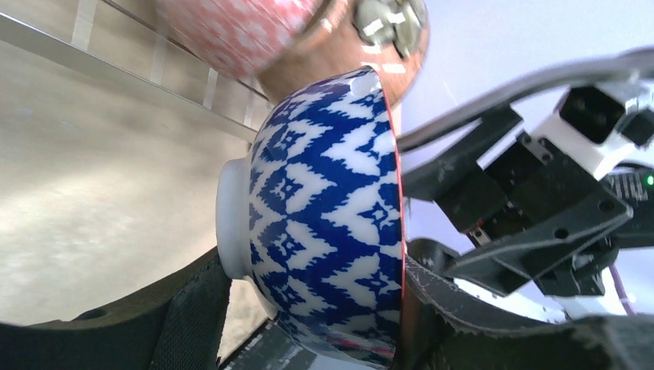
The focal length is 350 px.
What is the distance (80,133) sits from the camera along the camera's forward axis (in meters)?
0.198

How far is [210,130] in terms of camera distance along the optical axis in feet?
0.931

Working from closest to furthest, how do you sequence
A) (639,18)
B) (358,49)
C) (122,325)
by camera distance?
(122,325) → (358,49) → (639,18)

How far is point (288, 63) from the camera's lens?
0.202 metres

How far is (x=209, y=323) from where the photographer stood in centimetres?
11.1

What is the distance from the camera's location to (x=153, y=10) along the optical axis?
0.229 meters

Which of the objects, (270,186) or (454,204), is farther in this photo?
(454,204)

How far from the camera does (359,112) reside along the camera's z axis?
100 mm

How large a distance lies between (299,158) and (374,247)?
3.3 cm

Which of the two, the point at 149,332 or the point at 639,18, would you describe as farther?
the point at 639,18

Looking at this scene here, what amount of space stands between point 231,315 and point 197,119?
0.184 metres

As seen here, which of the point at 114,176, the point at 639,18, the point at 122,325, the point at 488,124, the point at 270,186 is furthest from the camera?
the point at 639,18

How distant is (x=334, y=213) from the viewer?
9.2 cm

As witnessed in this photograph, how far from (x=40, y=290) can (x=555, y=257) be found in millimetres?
310

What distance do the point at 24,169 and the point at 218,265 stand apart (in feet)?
0.448

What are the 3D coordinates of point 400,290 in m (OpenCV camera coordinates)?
(0.020, 0.029, 0.093)

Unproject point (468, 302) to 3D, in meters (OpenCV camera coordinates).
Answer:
(0.034, 0.028, 0.082)

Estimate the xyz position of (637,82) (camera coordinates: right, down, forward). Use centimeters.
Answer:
(18.9, -6.3, 20.8)

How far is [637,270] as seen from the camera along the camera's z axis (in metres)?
0.588

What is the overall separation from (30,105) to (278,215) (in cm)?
16.7

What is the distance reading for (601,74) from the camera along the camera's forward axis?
0.698 ft

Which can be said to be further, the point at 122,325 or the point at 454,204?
the point at 454,204

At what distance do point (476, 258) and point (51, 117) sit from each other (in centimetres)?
25.8
